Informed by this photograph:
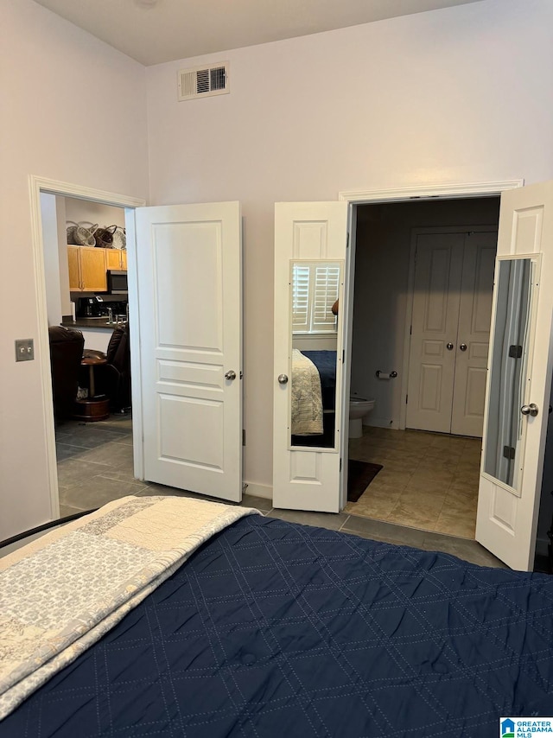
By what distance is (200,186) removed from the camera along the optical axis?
12.1 feet

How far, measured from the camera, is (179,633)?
4.36 ft

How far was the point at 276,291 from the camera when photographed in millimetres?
3373

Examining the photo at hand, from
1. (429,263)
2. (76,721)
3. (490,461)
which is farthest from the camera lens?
(429,263)

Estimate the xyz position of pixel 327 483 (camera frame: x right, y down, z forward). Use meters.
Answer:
(0.35, 0.79, 3.49)

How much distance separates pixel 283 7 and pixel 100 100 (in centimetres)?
131

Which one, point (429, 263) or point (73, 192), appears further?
point (429, 263)

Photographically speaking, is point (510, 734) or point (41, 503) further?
point (41, 503)

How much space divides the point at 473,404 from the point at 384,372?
988 mm

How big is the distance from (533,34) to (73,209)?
6530 millimetres

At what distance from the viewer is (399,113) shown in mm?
3047

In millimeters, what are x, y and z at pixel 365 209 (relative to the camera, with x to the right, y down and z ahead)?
(914, -1645, 5230)

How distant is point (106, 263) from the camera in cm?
791

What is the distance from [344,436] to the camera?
3.53 metres

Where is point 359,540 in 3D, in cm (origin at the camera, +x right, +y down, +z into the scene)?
(30, 62, 184)

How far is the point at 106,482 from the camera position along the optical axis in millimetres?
3980

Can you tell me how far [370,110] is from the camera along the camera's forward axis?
123 inches

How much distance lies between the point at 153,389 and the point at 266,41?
252 centimetres

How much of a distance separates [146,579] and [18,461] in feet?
5.90

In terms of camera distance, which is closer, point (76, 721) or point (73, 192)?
point (76, 721)

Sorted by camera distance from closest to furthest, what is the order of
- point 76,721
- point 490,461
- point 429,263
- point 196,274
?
point 76,721, point 490,461, point 196,274, point 429,263

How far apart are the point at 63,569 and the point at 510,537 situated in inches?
91.5

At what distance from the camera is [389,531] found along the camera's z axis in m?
3.26
